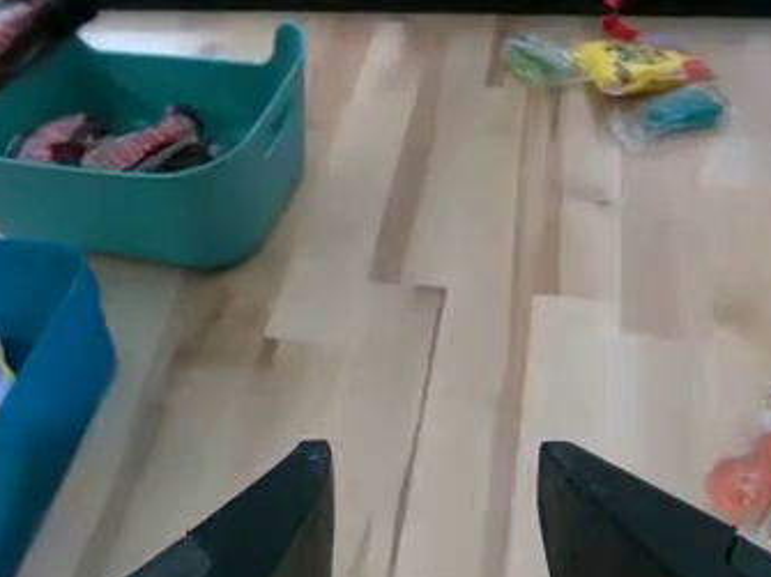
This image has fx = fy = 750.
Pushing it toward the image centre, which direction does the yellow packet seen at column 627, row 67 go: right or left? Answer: left
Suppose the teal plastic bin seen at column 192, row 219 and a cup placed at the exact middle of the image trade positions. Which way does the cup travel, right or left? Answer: left
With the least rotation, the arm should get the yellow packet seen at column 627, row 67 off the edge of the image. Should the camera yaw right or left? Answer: left
